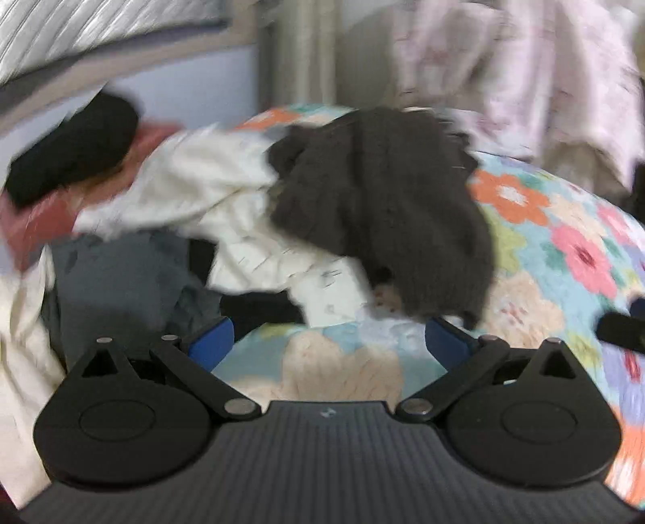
Prompt: Tell me how far into the scene the spot at (x=325, y=201) sits, measured from the camera.
Response: 300 millimetres

Prompt: Could you tell me how far apart the spot at (x=242, y=113) and the spot at (x=516, y=356) really are?
Response: 1183 millimetres

Prompt: What's the spatial distance between the spot at (x=167, y=365) and the spot at (x=325, y=201)?
Response: 245 millimetres

Prompt: Could you estimate how far the spot at (x=516, y=356) is from the camera?
Response: 79 millimetres

Prompt: From the camera's point of view, is the spot at (x=86, y=113) more than 200 millimetres away? True or false?
Response: true

